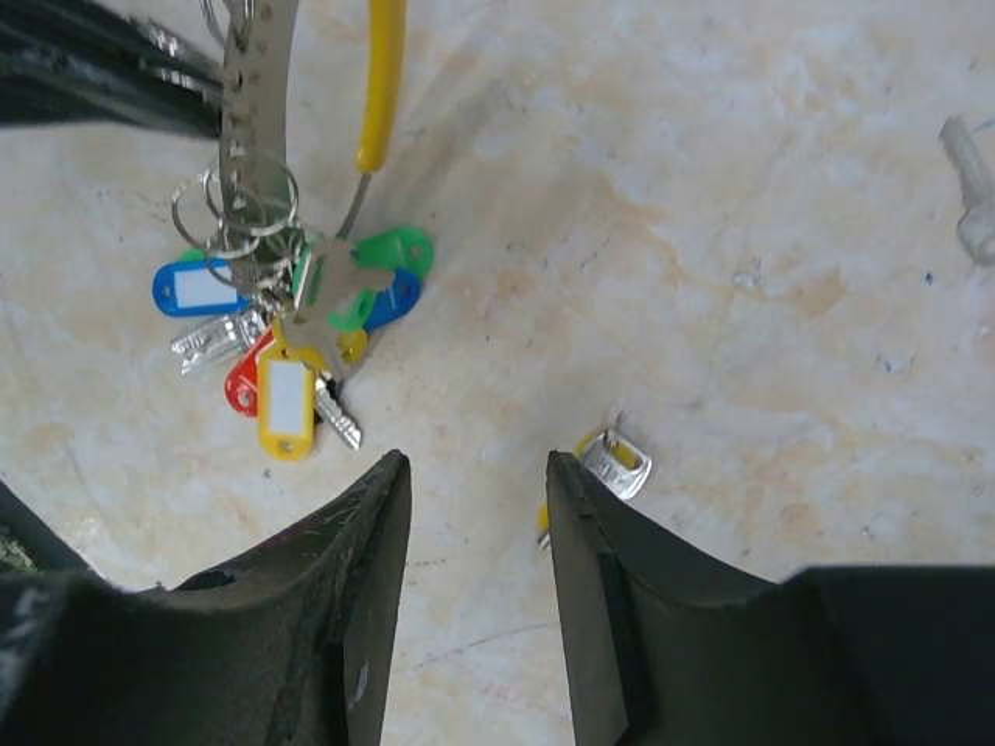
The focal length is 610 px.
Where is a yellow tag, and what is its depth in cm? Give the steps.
Location: (285, 381)
Edge pixels: (258, 398), (313, 398)
Span in the image = 313 - 258 = 55 px
Real span ≈ 2.1 cm
Depth = focal length * real span / span in the image = 610 * 2.1 / 55 = 23.3 cm
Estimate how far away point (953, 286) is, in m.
0.214
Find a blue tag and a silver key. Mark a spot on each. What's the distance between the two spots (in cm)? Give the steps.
Blue tag: pixel (398, 299), depth ≈ 23.1 cm
Silver key: pixel (223, 338), depth ≈ 24.8 cm
Offset in the image plane ≈ 7.6 cm
Depth offset = 24.8 - 23.1 = 1.7 cm
Total distance = sqrt(offset in the image plane^2 + depth offset^2) = sqrt(7.6^2 + 1.7^2) = 7.8 cm
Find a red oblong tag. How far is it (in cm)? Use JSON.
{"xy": [240, 384], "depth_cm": 24.2}
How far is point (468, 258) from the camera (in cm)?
23.6
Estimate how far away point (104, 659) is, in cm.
3.4
